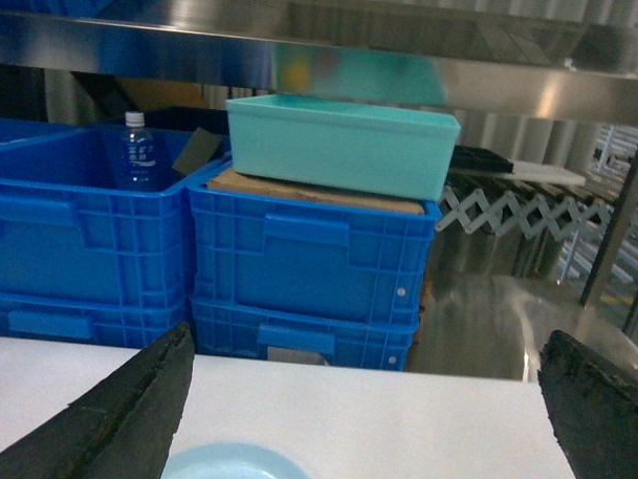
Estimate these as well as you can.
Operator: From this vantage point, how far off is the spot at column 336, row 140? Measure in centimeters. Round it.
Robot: It's roughly 56 centimeters from the lens.
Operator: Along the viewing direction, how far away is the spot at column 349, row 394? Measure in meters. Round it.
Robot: Approximately 0.50 meters.
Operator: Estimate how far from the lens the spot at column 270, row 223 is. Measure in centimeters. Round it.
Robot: Roughly 51 centimeters from the viewpoint.
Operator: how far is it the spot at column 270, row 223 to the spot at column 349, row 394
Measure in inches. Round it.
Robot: 9 inches
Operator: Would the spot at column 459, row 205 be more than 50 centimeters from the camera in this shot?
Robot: Yes.
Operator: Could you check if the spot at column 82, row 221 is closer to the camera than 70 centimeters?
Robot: Yes.
